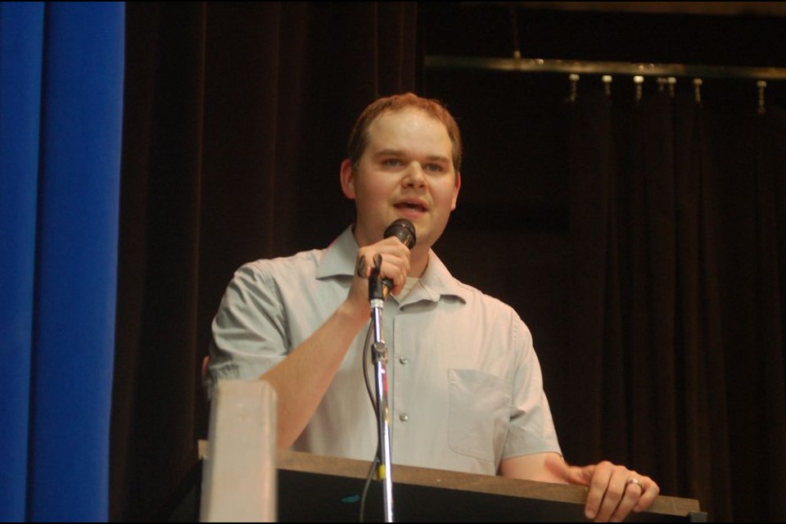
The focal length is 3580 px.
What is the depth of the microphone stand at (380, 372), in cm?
468.4
